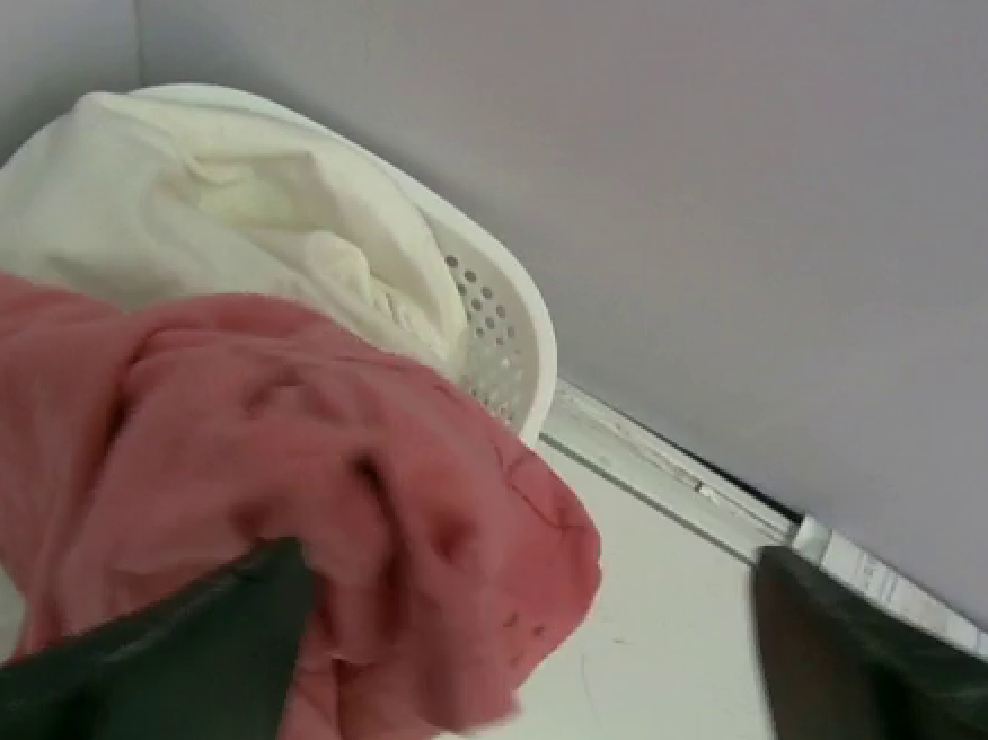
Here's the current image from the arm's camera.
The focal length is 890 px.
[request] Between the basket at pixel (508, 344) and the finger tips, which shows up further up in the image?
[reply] the basket at pixel (508, 344)
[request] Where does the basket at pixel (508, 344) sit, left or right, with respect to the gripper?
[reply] left
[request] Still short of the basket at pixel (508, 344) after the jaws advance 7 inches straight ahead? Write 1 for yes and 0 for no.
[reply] 1
